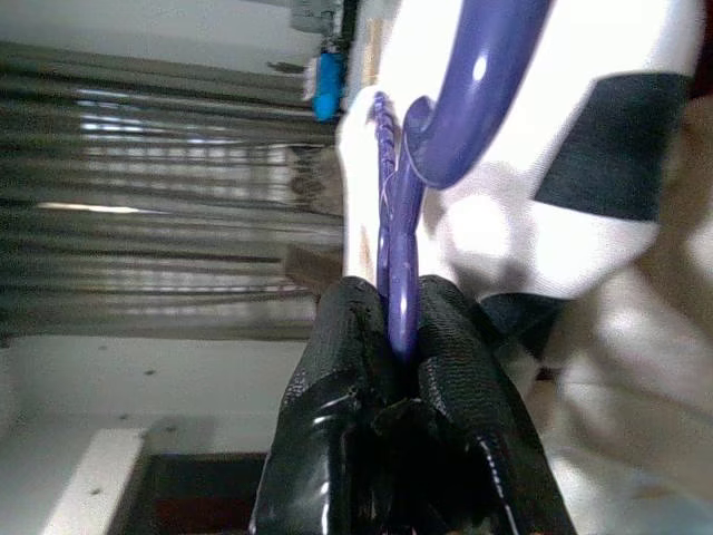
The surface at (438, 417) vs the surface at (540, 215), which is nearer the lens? I'd say the surface at (438, 417).
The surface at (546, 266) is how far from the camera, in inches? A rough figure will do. It's about 3 inches away.
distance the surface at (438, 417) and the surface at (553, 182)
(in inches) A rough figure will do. I'd say 2 inches.
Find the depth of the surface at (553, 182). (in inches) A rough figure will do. The depth is 3 inches.
